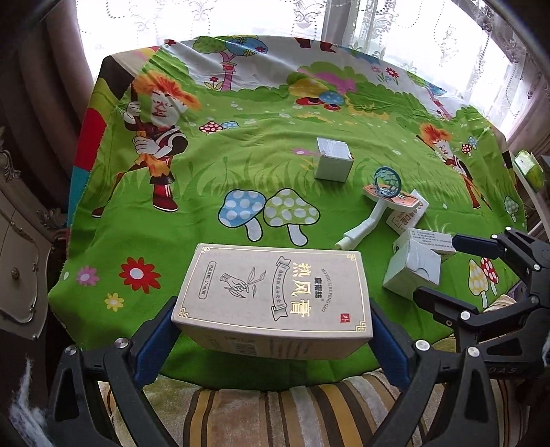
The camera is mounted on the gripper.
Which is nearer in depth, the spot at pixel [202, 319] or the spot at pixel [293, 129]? The spot at pixel [202, 319]
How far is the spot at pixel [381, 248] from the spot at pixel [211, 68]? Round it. 17 inches
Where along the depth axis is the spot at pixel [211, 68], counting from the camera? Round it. 12 inches
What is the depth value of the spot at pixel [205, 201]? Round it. 8 inches
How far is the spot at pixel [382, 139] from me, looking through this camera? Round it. 13 inches
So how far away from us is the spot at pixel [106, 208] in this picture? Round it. 6 inches
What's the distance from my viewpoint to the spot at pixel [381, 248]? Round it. 8 inches
